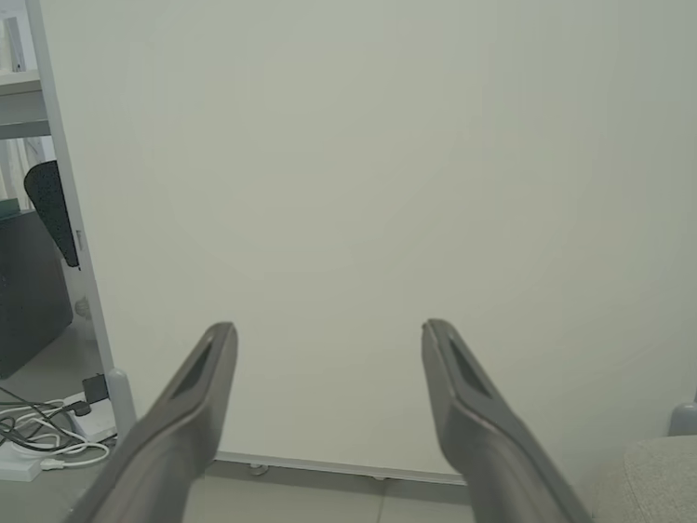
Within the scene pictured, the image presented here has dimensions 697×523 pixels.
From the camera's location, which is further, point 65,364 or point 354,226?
point 65,364

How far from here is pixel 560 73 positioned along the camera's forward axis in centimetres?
56.9

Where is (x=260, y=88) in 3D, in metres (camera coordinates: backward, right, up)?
(-0.622, -0.122, 0.237)

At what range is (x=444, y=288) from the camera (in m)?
0.676

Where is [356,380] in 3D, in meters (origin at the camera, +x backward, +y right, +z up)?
(-0.744, 0.013, -0.191)

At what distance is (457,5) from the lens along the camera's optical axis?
55.4 centimetres

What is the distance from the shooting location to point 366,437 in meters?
0.776

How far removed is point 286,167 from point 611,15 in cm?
44.1

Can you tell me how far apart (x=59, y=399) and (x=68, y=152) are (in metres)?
0.796

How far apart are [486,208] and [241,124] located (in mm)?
360

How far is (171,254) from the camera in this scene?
0.723m

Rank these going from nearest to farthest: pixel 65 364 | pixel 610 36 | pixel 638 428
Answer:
pixel 610 36, pixel 638 428, pixel 65 364

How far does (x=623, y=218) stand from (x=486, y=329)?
0.767ft

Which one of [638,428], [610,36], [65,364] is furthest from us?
[65,364]

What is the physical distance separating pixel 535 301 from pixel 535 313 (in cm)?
1.7

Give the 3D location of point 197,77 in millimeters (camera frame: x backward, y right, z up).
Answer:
(-629, -212, 258)

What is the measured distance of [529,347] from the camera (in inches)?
27.02

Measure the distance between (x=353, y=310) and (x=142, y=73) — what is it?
46.4cm

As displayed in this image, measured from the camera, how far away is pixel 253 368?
765 mm

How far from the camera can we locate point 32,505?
31.61 inches

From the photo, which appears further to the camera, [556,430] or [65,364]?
[65,364]

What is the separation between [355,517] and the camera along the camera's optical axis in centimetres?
76.2
